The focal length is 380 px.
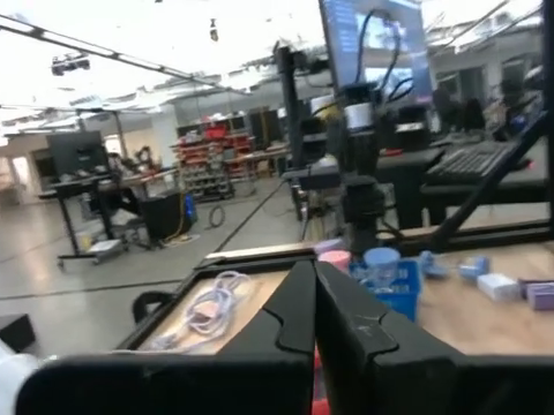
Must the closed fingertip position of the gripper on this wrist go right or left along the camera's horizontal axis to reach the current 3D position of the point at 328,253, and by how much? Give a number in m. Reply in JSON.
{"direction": "right", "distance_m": 0.062}

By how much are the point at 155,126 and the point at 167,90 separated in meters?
0.52

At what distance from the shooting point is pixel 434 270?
0.62m

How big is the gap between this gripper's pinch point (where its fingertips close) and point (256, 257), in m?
0.74

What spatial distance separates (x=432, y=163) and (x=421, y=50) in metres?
0.58

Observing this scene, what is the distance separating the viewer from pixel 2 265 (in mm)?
4636

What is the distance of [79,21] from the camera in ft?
12.37

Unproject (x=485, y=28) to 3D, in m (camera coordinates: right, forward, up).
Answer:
(2.442, 4.330, 2.105)

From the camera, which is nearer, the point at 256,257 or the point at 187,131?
the point at 256,257

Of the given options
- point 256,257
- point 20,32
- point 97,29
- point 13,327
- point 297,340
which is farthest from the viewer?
point 97,29

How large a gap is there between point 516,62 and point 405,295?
5078 millimetres

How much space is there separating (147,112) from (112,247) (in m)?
2.03

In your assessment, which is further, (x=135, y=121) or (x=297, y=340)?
(x=135, y=121)

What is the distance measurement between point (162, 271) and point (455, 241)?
10.291ft

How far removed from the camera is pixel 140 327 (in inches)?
23.67

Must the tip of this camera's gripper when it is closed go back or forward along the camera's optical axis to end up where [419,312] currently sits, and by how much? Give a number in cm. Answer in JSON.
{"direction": "forward", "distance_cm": 41.2}

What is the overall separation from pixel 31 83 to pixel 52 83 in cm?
25.2

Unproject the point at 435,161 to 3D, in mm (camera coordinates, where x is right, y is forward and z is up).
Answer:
(477, 1116, 137)

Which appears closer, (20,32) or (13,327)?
(13,327)

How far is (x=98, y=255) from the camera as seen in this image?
4099 millimetres

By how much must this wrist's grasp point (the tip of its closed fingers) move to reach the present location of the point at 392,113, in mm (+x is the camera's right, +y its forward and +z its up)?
(149, 405, 150)

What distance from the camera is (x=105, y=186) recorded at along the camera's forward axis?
13.829ft

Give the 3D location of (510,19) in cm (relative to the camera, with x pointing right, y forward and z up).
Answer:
(270.9, 427.6, 218.9)

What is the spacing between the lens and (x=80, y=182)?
12.455 feet

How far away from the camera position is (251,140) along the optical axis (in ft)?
17.47

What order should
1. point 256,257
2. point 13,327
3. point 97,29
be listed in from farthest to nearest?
1. point 97,29
2. point 13,327
3. point 256,257

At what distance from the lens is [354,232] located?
2.427 ft
